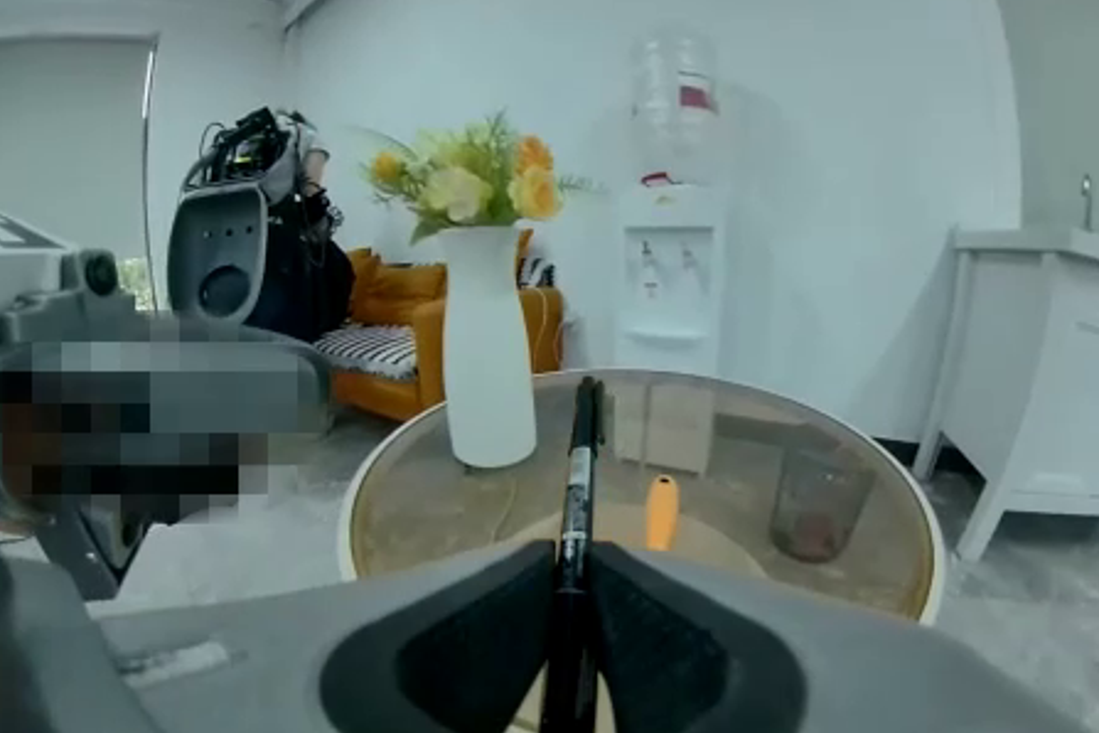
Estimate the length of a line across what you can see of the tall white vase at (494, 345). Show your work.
Physical size ≈ 8.3 cm
Opposite edges: (443, 350), (526, 343)
Size in the image = √((526 − 443)² + (350 − 343)²) = 83 px
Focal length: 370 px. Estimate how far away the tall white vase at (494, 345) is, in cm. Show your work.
Depth = focal length × physical size / size in the image = 370 × 8.3 / 83 = 37.0 cm
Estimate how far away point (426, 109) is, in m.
1.627
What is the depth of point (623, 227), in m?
1.018
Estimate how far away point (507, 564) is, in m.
0.092
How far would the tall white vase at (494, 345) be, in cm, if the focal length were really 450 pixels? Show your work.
Depth = focal length × physical size / size in the image = 450 × 8.3 / 83 = 45.0 cm
